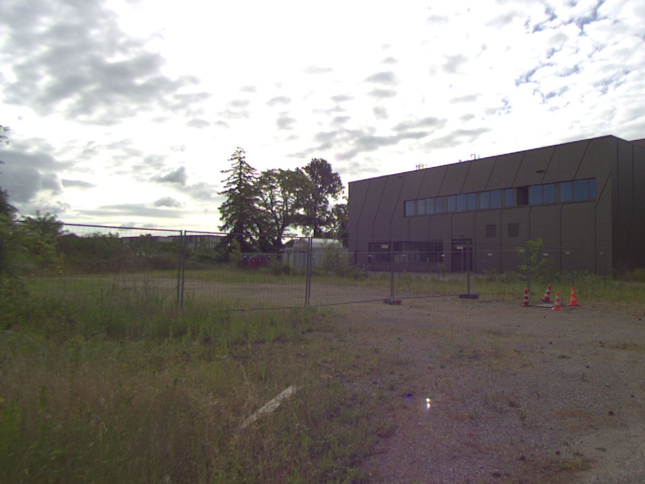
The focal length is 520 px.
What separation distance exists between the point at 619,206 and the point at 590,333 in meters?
32.1

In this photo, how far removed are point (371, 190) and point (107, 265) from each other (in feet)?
103

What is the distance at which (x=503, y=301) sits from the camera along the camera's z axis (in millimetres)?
15810

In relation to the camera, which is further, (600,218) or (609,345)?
(600,218)

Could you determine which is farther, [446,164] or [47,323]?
[446,164]

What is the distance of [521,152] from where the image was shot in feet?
139

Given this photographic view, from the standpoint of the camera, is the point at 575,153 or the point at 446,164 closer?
the point at 575,153

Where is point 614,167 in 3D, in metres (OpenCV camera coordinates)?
(21.00, -5.19, 36.45)

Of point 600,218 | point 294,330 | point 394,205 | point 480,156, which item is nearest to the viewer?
point 294,330

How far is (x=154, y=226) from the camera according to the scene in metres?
11.9

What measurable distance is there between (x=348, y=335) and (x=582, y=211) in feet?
114

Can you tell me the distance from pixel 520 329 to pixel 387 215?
44.9m

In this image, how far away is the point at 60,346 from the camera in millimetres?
6770

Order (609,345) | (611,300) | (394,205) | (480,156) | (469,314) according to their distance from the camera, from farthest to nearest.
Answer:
(394,205) → (480,156) → (611,300) → (469,314) → (609,345)

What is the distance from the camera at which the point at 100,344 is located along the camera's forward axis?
24.3 feet

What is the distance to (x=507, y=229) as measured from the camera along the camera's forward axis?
43502mm

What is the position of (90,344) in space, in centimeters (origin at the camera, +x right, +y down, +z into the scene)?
(-338, 145, 790)

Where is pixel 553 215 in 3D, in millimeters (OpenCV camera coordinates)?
(18167, -2023, 40068)

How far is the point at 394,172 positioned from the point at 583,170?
66.0 ft

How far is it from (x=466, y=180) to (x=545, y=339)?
130 ft

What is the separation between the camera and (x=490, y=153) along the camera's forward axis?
1759 inches

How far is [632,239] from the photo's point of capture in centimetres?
3797

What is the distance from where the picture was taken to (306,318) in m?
11.7
